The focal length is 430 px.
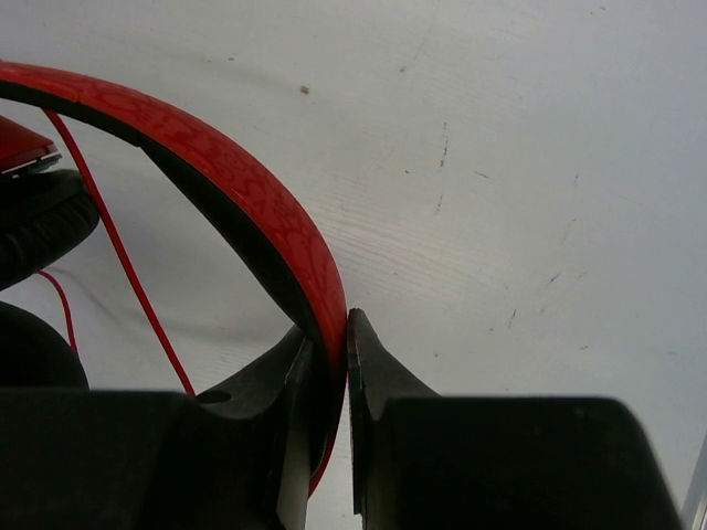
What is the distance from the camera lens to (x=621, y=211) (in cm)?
33.6

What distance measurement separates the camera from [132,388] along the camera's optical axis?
309 millimetres

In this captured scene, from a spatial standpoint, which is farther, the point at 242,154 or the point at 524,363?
the point at 524,363

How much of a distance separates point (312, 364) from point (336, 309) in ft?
0.052

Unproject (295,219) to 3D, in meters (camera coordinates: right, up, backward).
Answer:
(-0.015, 0.014, -0.114)

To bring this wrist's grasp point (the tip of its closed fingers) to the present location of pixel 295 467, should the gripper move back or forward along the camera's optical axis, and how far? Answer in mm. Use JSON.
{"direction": "back", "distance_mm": 58}

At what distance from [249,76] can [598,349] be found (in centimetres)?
33.6

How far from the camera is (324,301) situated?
111 mm

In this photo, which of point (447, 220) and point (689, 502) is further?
point (689, 502)

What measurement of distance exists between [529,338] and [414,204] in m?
0.137

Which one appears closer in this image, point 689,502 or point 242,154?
point 242,154

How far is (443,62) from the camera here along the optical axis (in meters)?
0.318

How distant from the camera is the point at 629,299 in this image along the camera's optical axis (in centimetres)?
33.9

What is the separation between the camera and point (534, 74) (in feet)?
1.066

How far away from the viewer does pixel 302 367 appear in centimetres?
9.7

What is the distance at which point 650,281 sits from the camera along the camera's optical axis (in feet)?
1.116

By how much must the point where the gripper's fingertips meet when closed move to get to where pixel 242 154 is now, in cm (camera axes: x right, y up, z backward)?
(-2.3, 4.8, 3.5)

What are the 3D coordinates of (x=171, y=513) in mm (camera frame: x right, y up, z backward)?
(-16, -22, -38)

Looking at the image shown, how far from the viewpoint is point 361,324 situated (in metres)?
0.133

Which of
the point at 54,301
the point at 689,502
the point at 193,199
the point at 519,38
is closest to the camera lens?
the point at 193,199

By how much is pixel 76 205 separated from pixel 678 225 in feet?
1.321

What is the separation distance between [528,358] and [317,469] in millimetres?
260

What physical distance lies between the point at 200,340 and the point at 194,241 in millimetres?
72

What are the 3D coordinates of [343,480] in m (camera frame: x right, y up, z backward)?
(-0.008, -0.158, -0.326)

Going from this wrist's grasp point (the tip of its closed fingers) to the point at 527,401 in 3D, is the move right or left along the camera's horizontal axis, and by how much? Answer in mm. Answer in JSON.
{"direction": "right", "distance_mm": 20}

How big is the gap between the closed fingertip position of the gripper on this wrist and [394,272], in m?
0.178

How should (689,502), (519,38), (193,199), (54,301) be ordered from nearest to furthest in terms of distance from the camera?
(193,199)
(54,301)
(519,38)
(689,502)
